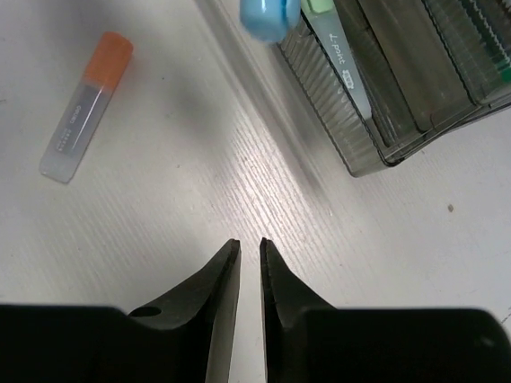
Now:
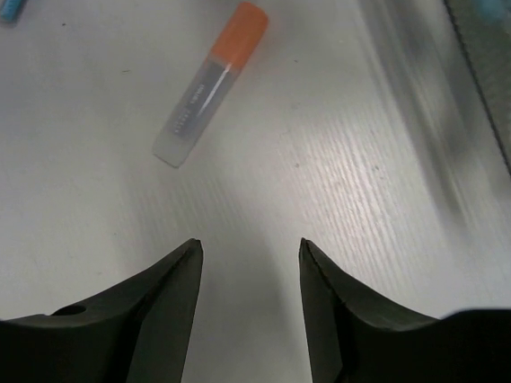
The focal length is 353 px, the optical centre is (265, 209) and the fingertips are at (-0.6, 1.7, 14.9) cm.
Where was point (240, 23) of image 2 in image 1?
[107, 50]
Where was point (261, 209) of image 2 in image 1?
[152, 208]
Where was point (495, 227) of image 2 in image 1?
[346, 193]
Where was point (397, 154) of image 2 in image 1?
[260, 145]
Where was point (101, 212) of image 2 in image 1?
out of view
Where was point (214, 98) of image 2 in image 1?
[92, 116]
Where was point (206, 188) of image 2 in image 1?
[98, 198]
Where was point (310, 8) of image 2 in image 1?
[168, 33]
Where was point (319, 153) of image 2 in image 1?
[195, 153]
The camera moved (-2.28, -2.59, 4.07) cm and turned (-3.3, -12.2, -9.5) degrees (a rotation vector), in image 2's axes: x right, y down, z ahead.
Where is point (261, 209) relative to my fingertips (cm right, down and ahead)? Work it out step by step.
In image 1: (152, 208)
Lens distortion: small
Without the rotation = (152, 208) rotated by (3.3, 12.2, 9.5) degrees = (233, 176)
Shift in y = 176 - 209 = -33 px
Pixels from centre = 176 - 209 = -33 px
Depth = (focal length * move down - pixels from centre * move ahead) / shift = (353 * (-2.59) - (-33) * 4.07) / (-33) = (-914.27 - (-134.31)) / (-33) = -779.96 / (-33) = 23.6 cm
Right of the camera = (x - centre x) * depth / focal length = (261 - 265) * 23.6 / 353 = -0.3 cm
Down from the camera = (y - centre y) * depth / focal length = (209 - 209) * 23.6 / 353 = 0.0 cm
From the fingertips = (right, down, depth) - fingertips = (-0.3, 0.0, 23.6) - (-0.6, 1.7, 14.9) = (0.3, -1.7, 8.7) cm
Between the fingers? no
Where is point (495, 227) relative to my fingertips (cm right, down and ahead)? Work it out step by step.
In image 1: (346, 193)
Lens distortion: small
Without the rotation = (346, 193) rotated by (3.3, 12.2, 9.5) degrees = (434, 192)
Shift in x = 434 - 495 = -61 px
Pixels from centre = 434 - 265 = 169 px
Depth = (focal length * move right - pixels from centre * move ahead) / shift = (353 * (-2.28) - 169 * 4.07) / (-61) = (-804.84 - 687.83) / (-61) = -1492.67 / (-61) = 24.5 cm
Right of the camera ≈ 16.2 cm
Down from the camera ≈ 1.3 cm
From the fingertips = (right, down, depth) - fingertips = (16.2, 1.3, 24.5) - (-0.6, 1.7, 14.9) = (16.8, -0.4, 9.6) cm
Between the fingers? no
